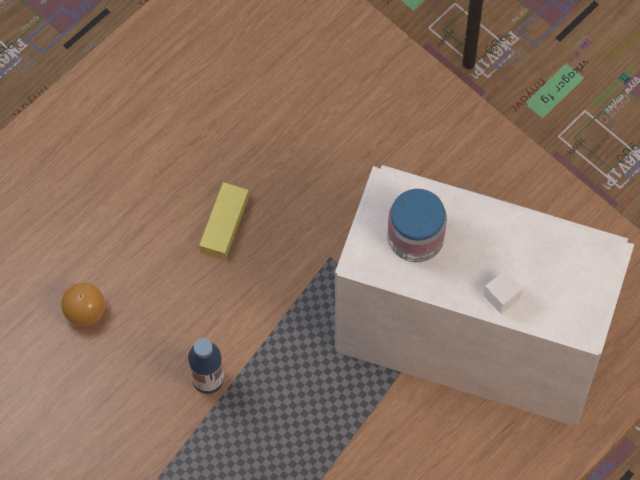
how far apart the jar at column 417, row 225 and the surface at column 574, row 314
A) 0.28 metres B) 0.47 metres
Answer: A
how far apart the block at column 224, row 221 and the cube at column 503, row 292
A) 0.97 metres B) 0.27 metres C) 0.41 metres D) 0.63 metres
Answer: D
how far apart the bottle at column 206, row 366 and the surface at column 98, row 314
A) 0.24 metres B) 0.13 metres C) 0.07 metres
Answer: A
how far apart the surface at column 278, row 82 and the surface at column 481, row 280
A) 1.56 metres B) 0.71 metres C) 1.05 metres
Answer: B
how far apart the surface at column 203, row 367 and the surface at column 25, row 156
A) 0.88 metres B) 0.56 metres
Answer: B
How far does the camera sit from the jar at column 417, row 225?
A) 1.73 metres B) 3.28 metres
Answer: B
